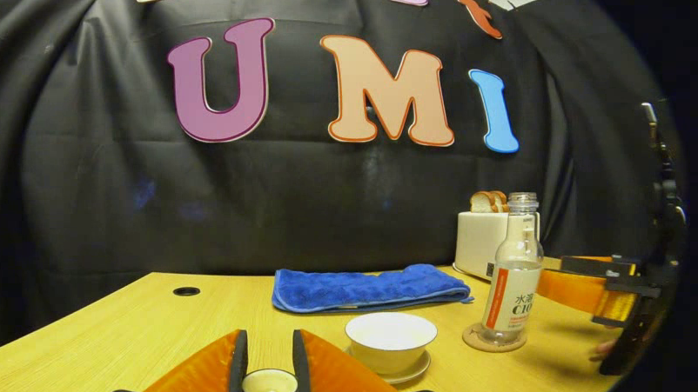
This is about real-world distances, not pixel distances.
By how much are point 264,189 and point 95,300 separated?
0.502 m

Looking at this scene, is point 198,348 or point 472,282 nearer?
point 198,348

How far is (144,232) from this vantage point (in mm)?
494

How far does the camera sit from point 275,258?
59.1cm

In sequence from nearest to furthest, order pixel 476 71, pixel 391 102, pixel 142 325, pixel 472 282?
pixel 142 325 < pixel 472 282 < pixel 391 102 < pixel 476 71

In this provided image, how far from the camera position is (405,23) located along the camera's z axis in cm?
66.4

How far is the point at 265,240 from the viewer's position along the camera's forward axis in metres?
0.582

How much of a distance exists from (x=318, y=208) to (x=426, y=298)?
31.3 cm

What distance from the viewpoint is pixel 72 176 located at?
1.218 feet

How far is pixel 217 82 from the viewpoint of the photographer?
0.507 metres

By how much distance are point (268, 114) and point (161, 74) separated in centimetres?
30.4

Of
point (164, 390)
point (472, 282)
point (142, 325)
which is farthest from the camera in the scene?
point (472, 282)

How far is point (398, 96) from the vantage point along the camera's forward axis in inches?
24.46

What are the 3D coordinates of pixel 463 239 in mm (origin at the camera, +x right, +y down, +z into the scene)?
(288, 112, 642)

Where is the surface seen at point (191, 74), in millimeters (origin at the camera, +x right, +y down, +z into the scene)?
(-328, -325, 499)

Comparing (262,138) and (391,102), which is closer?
(262,138)

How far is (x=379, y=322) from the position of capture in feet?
0.836

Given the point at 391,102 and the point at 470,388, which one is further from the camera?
the point at 391,102

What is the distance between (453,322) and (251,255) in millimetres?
443

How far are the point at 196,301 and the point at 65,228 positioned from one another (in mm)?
358

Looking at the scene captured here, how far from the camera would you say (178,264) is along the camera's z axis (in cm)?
52.9

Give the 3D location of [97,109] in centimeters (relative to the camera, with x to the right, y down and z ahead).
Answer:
(-55.5, -25.2, 42.0)

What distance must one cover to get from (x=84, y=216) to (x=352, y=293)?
22.81 inches
